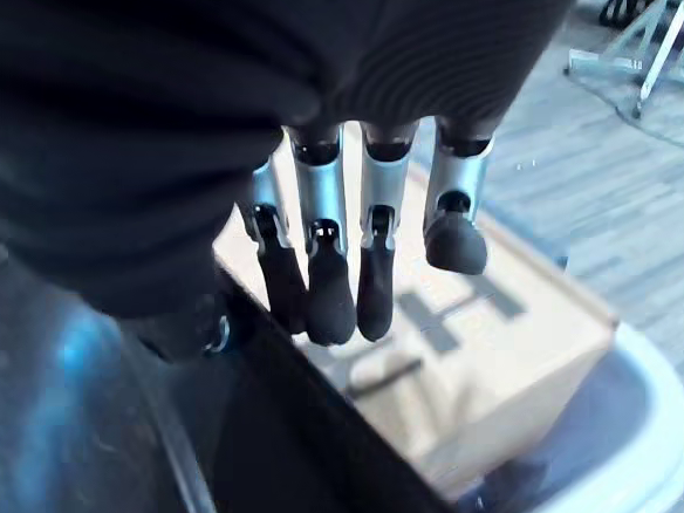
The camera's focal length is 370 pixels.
[request] How far would I have to move to get from the spot at [569, 285] to the spot at [38, 253] in a straight line (millimetres)? Return JSON.
[reply] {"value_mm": 269}
[request] How far is the spot at [33, 371] from me, looking through this camera (millimetres)? Return JSON.
[reply] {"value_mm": 140}
[request] Is the distance from the camera to the spot at [601, 113] greater than the distance to the spot at [168, 278]? Return JSON.
[reply] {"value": true}
[request] How long would a straight line from the spot at [7, 334] to the spot at [163, 444] be (millimetres)? Return JSON.
[reply] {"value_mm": 115}
